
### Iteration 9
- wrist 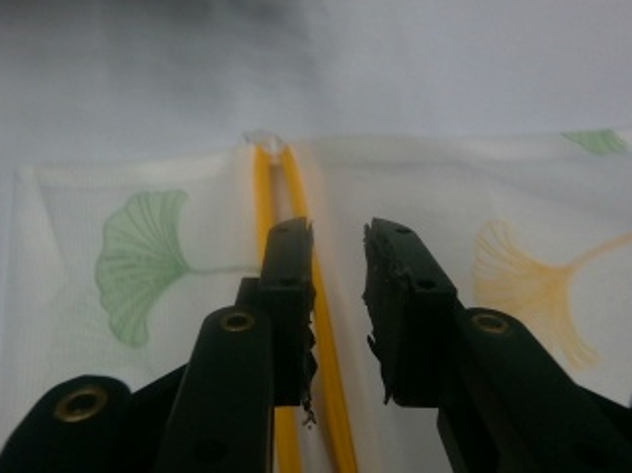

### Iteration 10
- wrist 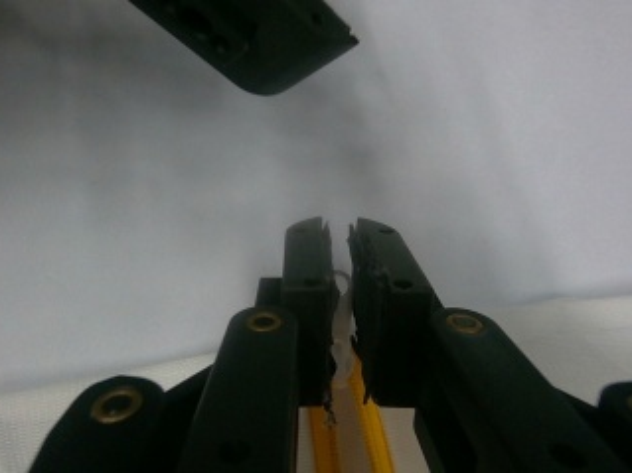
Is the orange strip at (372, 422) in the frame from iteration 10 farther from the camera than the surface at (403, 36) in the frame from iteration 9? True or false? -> false
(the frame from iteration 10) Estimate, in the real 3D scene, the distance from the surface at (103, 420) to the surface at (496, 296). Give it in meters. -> 0.113
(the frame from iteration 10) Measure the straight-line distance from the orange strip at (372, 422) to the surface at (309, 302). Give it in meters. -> 0.044
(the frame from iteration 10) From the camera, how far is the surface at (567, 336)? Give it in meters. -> 0.127
